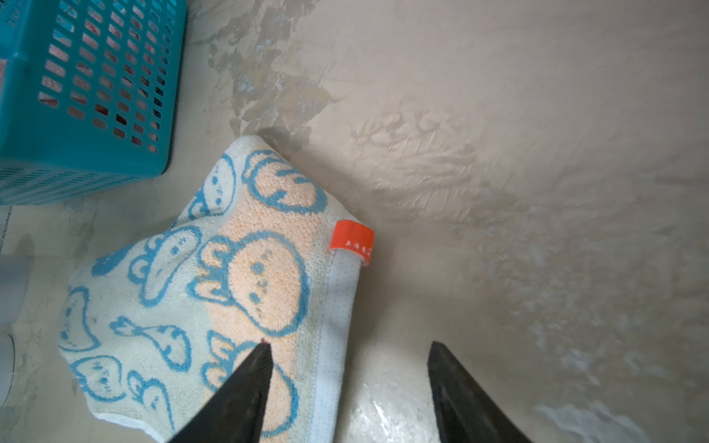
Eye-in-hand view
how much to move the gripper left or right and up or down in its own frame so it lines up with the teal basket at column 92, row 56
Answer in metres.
0.19 to the left, then 0.10 up
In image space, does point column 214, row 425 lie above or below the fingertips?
below
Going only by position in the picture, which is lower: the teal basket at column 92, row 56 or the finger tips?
the finger tips
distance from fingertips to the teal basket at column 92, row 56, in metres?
0.26
